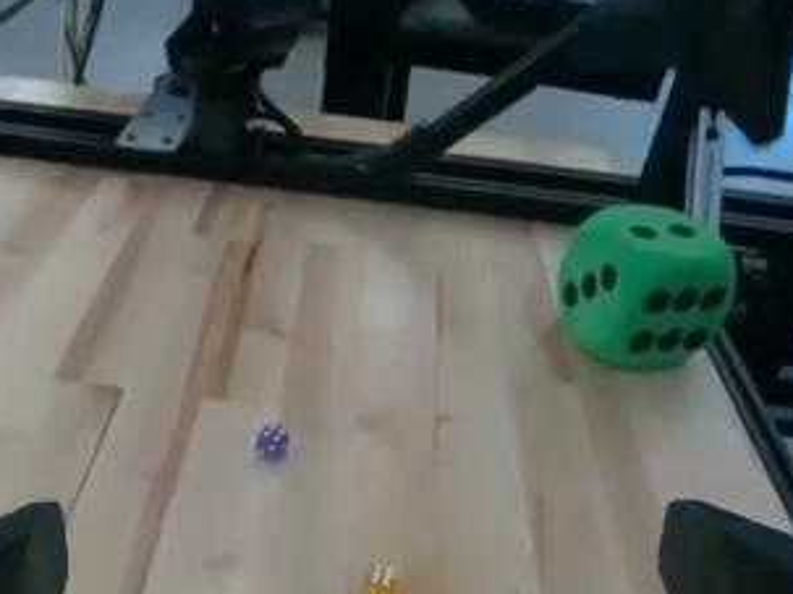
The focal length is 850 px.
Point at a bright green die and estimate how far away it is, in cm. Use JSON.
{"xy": [650, 286], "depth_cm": 50.4}
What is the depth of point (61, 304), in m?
0.543
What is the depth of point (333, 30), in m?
1.004
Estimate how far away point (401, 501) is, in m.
0.428
